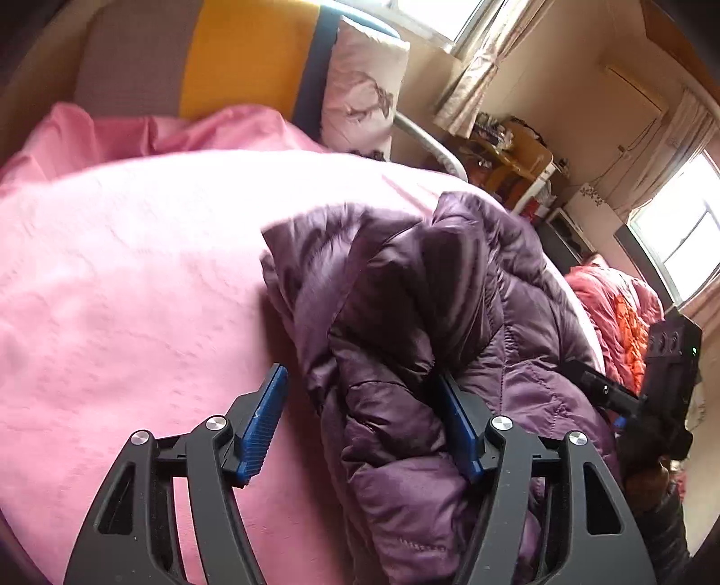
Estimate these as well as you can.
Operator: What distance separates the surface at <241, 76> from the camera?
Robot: About 57.3 centimetres.
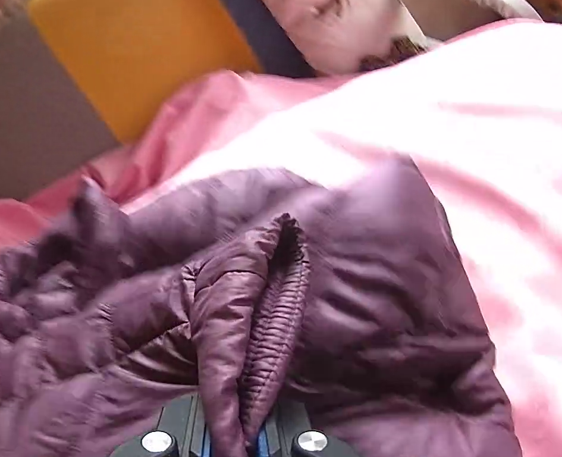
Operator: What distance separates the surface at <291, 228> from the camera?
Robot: About 13.4 centimetres.
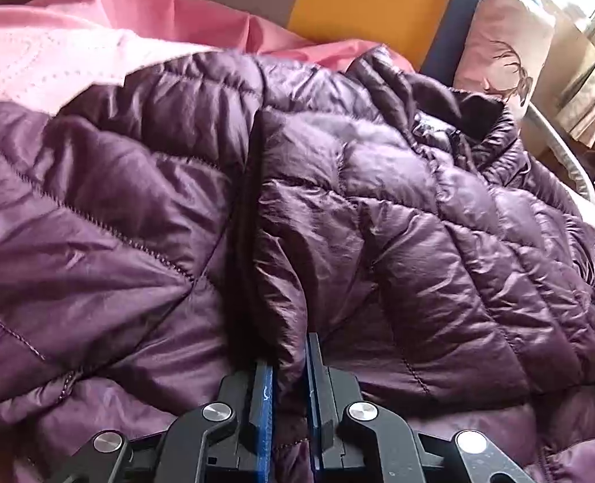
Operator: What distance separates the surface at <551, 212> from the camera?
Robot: About 22.4 centimetres.
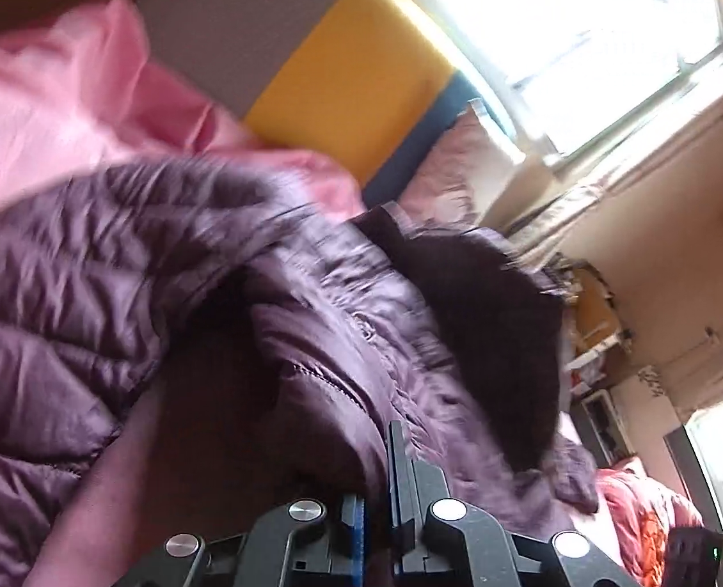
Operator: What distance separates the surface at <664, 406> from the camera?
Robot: About 220.8 centimetres.
